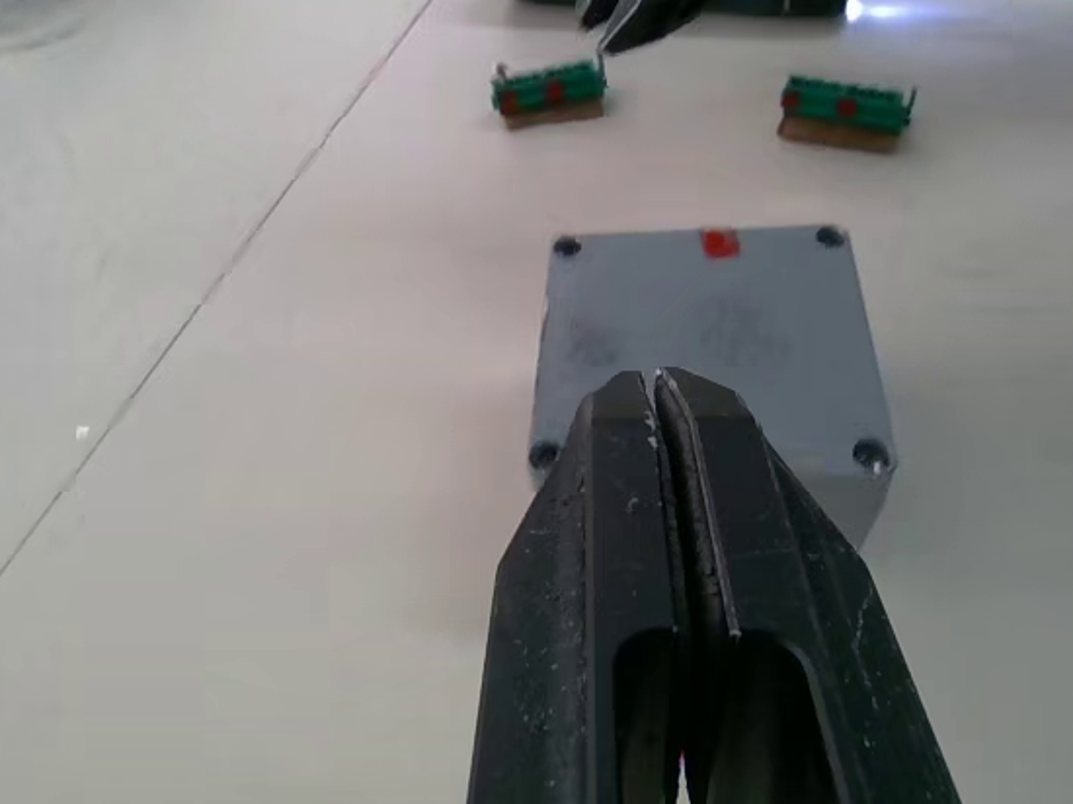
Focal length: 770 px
width across the small green-and-brown terminal block at column 824, row 112 = 2.2 centimeters
the small green-and-brown terminal block at column 824, row 112 maximum length = 4.5 centimeters
viewer distance to the small green-and-brown terminal block at column 824, row 112 = 27.8 centimeters
